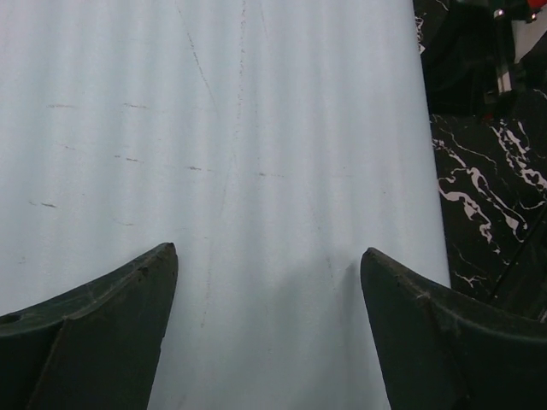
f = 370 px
How far from the camera would you say the surface at (101, 39) is? Measure in cm. Answer: 15.7 centimeters
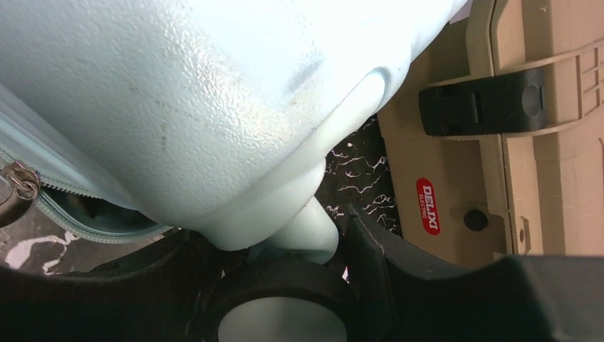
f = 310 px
How far from the camera would you say the surface at (240, 32) is? Measure in cm. Answer: 6.5 centimeters
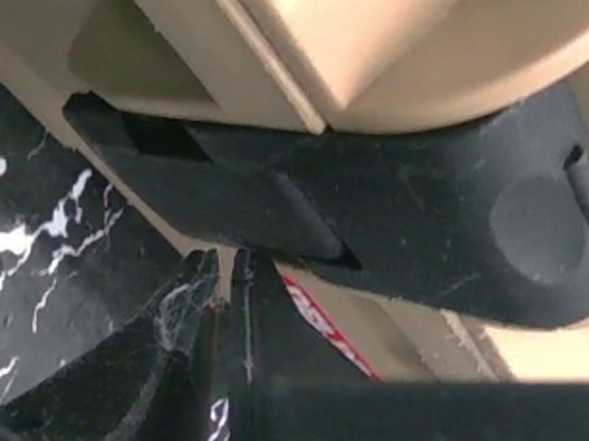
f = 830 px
How far from the camera would you say the surface at (488, 50) is? Measure in cm. Answer: 11.1 centimeters
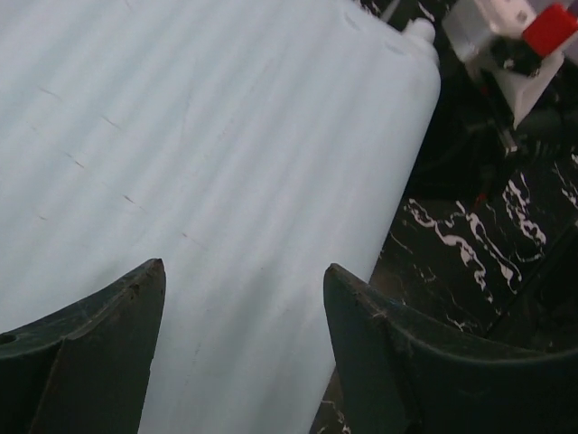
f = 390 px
How far from the camera would you say the surface at (143, 170) is? Measure in cm. Answer: 17.0 centimeters
